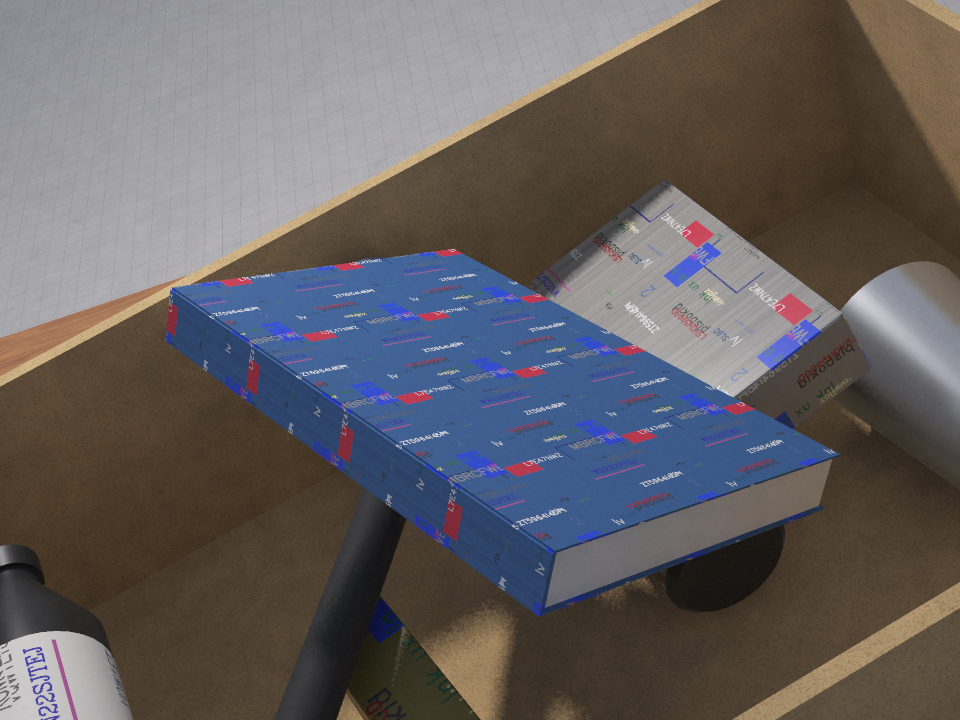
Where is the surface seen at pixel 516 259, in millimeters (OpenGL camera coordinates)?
(21, 58, -846)

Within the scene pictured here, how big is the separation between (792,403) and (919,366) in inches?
2.95

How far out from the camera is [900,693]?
51.2cm

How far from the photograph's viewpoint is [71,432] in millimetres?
787

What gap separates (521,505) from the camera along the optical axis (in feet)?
1.698

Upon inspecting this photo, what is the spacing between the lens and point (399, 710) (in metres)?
0.638

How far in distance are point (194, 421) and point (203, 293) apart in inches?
7.20

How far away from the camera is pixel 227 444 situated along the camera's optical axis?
83.5 centimetres

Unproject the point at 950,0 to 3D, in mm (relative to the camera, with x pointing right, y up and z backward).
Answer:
(819, 626, -2559)

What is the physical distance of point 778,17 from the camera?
82.7 cm

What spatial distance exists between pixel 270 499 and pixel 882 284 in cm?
37.3

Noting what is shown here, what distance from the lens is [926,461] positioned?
0.706m

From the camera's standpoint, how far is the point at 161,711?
79.0 cm

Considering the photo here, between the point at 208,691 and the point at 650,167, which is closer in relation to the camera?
the point at 208,691

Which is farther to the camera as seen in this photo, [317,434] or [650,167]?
[650,167]

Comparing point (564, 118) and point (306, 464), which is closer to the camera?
point (564, 118)

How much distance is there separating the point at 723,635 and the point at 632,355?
0.155m
